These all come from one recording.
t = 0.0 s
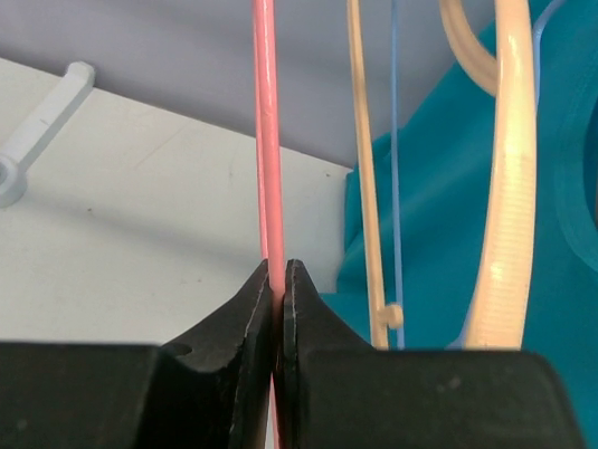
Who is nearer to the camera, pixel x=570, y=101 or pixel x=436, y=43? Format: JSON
{"value": "pixel x=570, y=101"}
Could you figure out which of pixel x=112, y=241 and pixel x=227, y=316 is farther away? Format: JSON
{"value": "pixel x=112, y=241"}
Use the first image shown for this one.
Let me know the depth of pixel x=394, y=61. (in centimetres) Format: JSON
{"value_cm": 45.9}
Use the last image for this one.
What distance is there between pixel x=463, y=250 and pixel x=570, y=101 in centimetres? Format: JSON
{"value_cm": 12.7}
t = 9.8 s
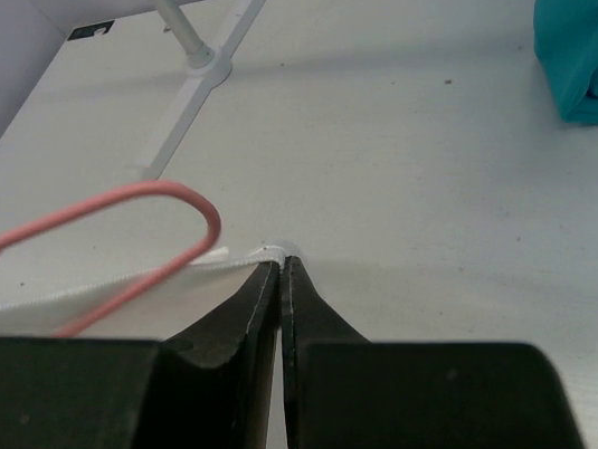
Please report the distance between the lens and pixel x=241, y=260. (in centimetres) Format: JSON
{"value_cm": 41.4}
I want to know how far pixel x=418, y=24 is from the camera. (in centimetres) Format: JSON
{"value_cm": 48.0}
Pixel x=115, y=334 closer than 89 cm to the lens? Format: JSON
{"value": true}
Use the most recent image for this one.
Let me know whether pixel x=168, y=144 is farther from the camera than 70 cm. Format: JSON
{"value": false}
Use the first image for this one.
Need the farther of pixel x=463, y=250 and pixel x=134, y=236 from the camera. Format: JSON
{"value": "pixel x=134, y=236"}
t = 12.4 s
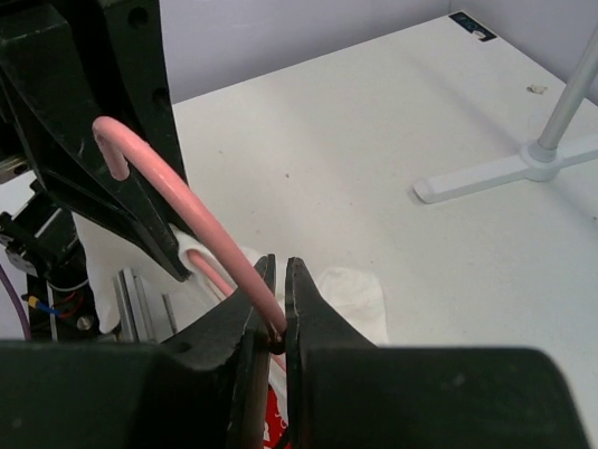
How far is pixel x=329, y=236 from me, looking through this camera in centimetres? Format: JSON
{"value_cm": 57.1}
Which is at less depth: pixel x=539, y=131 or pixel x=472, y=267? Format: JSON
{"value": "pixel x=472, y=267"}
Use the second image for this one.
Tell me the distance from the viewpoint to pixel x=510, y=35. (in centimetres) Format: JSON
{"value_cm": 42.4}
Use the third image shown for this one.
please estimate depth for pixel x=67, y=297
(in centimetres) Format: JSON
{"value_cm": 52.9}
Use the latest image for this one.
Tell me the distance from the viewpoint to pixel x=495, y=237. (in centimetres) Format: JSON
{"value_cm": 54.9}
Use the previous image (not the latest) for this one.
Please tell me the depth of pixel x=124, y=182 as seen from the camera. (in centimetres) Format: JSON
{"value_cm": 53.9}
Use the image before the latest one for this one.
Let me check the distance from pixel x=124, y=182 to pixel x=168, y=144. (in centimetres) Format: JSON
{"value_cm": 7.5}
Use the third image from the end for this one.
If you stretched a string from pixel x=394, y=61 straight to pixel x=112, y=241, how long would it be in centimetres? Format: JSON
{"value_cm": 37.0}
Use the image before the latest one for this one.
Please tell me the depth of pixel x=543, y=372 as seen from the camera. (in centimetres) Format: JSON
{"value_cm": 3.4}
